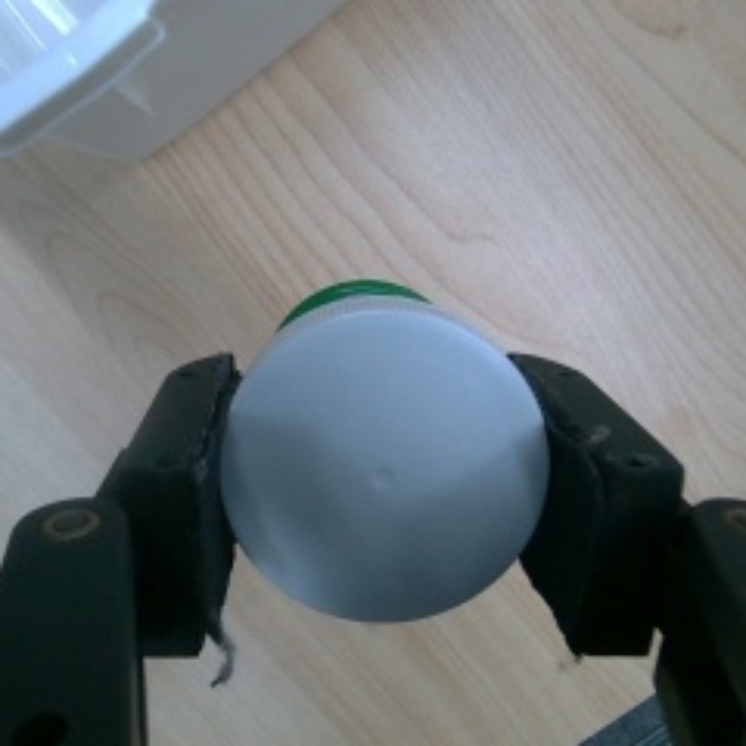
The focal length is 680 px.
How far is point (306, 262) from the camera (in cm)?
25.3
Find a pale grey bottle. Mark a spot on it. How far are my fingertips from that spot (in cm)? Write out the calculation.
Where the fingertips would meet: pixel (369, 411), depth ~ 11.2 cm
Pale grey bottle: pixel (383, 458), depth ~ 8.0 cm
Ahead = object depth - fingertip depth = 8.0 - 11.2 = -3.2 cm
Right of the fingertips ~ -0.1 cm
Down from the fingertips ~ 0.4 cm
Distance = sqrt(ahead**2 + right**2 + down**2) = sqrt((-3.2)**2 + (-0.1)**2 + 0.4**2) = 3.2 cm
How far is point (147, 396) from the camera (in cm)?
26.3
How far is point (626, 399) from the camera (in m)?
0.261
